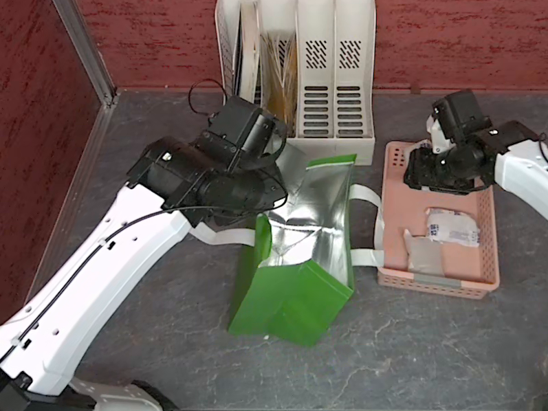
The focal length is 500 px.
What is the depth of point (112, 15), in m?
1.098
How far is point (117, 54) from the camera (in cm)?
118.7
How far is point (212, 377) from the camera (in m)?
0.819
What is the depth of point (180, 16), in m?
1.102
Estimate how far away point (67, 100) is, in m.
1.096
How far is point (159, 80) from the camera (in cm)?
125.0
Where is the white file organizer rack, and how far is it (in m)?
(297, 62), 1.045 m
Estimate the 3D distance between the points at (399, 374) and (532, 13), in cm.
79.4
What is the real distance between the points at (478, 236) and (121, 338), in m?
0.672
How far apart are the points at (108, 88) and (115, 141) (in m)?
0.175
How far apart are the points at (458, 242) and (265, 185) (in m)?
0.474
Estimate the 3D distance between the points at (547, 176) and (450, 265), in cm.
41.3
